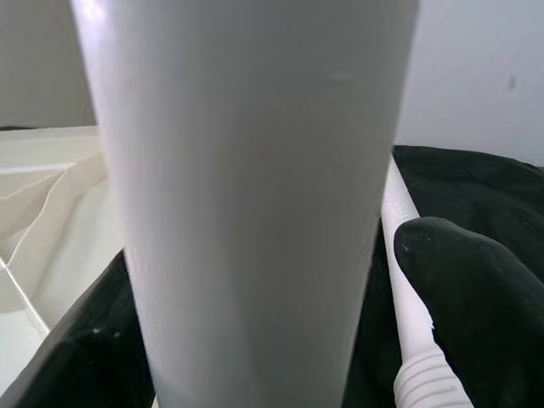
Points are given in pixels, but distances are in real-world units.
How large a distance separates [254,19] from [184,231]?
3.3cm

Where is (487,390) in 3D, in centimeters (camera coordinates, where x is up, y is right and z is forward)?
(-3.6, 4.1, 6.4)

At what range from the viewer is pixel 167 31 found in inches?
1.67

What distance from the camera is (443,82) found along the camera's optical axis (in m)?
0.428

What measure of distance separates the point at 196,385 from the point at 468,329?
54 mm

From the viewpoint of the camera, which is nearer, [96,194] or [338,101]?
[338,101]

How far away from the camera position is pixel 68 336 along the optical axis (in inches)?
2.28

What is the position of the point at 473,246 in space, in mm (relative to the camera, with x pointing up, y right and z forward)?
(-10, 43, 72)

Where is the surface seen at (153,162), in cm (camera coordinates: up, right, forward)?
(0.6, -1.9, 5.3)

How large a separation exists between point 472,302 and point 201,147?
60mm

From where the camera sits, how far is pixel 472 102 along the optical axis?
427mm

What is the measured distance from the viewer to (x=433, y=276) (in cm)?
7.9

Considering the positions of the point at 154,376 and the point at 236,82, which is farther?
the point at 154,376

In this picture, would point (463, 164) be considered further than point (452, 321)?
Yes

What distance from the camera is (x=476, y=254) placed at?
2.76 inches

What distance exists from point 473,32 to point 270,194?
1.540 feet

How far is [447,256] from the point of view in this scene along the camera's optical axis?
76mm

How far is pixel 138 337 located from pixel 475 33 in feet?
1.598

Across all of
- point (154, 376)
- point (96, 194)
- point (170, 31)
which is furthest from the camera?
point (96, 194)

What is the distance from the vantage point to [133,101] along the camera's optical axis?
51 millimetres

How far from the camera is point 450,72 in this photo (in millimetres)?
422

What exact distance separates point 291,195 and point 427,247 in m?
0.048

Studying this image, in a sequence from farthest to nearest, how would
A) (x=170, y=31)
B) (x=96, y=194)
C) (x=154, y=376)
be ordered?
(x=96, y=194) → (x=154, y=376) → (x=170, y=31)
